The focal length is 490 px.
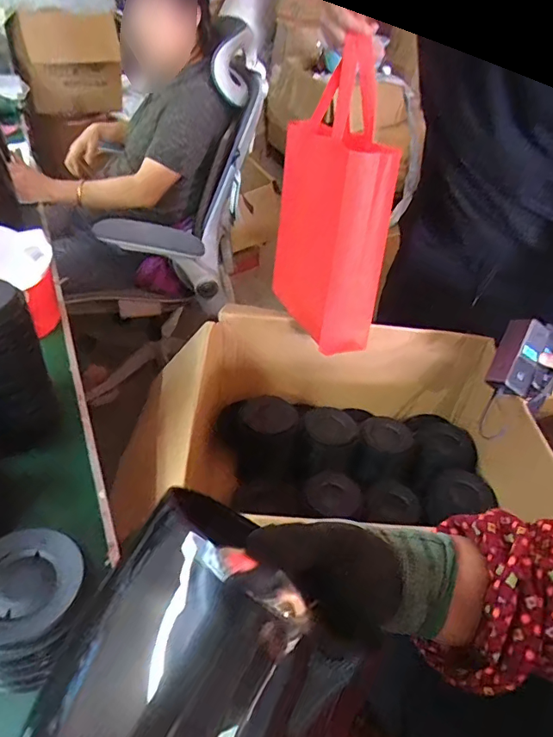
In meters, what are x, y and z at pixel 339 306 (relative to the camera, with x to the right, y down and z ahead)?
(0.118, -0.116, 0.911)

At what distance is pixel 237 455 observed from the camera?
3.389ft

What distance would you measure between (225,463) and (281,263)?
0.44 m

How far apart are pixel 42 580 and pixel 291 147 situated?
802mm

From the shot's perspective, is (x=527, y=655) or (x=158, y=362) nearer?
(x=527, y=655)

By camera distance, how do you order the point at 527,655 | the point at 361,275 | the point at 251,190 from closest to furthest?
the point at 527,655 → the point at 361,275 → the point at 251,190

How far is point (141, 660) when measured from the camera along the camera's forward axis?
0.32m

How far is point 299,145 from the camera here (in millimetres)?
880

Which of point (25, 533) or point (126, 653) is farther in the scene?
point (25, 533)

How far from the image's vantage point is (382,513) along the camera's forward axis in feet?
3.33

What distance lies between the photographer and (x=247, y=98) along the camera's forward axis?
1.20 metres

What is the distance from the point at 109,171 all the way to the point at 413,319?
1.00 metres

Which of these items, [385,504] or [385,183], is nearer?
[385,183]

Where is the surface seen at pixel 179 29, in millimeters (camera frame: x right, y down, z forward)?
(-236, -827, 1195)

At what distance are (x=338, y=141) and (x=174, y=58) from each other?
749mm

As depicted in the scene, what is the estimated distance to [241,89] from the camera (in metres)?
1.20

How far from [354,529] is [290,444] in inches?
28.13

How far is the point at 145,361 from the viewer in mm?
1756

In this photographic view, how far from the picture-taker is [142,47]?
1207mm

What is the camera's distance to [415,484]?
1.01 m

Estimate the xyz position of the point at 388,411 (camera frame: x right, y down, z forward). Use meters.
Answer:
(0.285, 0.109, 1.250)

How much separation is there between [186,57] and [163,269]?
0.55m

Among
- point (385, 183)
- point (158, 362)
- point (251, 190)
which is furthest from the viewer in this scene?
point (251, 190)
